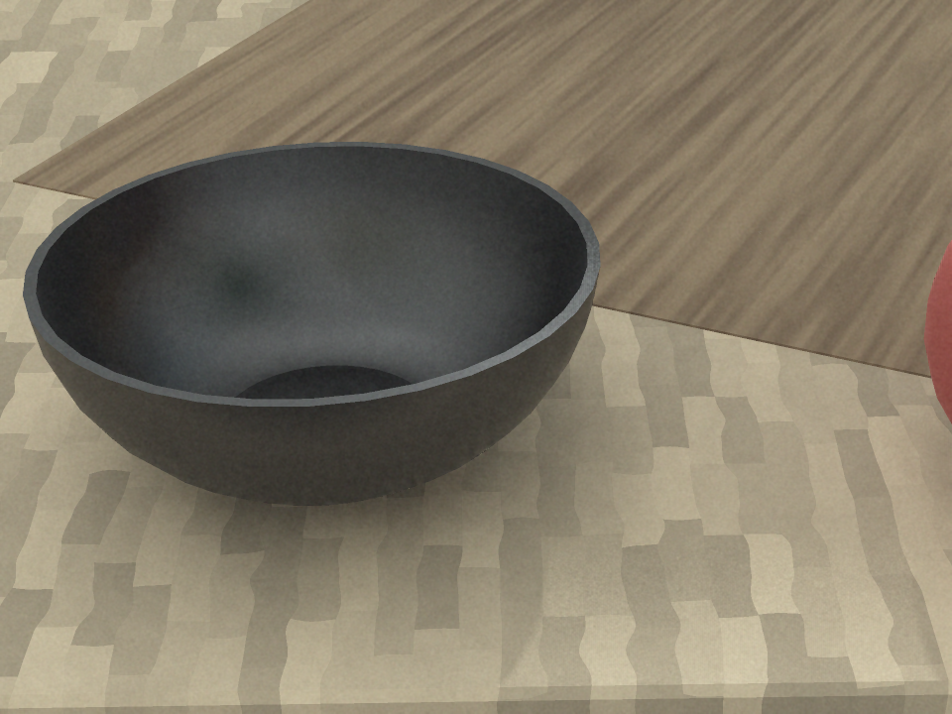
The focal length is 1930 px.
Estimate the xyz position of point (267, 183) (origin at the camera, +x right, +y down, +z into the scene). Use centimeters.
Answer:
(-5.5, -4.6, 51.3)

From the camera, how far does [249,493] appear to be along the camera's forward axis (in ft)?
1.400

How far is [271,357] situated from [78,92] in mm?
217

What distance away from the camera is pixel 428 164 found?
1.666ft

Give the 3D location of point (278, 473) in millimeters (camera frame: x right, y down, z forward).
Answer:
(-42, 25, 413)

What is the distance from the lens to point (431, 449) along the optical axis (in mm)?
417

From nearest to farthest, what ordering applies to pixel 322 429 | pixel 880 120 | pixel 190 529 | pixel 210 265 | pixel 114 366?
pixel 322 429, pixel 190 529, pixel 114 366, pixel 210 265, pixel 880 120

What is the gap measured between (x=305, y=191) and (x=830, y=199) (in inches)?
6.66

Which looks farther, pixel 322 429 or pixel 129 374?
pixel 129 374

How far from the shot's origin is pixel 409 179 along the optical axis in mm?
512

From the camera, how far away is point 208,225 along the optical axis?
1.669 feet

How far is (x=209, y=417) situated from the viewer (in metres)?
0.402

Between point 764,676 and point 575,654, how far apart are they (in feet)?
0.128

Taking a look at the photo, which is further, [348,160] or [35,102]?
[35,102]

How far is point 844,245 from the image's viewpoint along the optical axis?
1.839 feet

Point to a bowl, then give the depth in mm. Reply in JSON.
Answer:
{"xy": [314, 314], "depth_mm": 513}

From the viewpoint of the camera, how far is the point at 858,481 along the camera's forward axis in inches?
17.94

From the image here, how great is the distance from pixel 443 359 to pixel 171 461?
0.325 feet
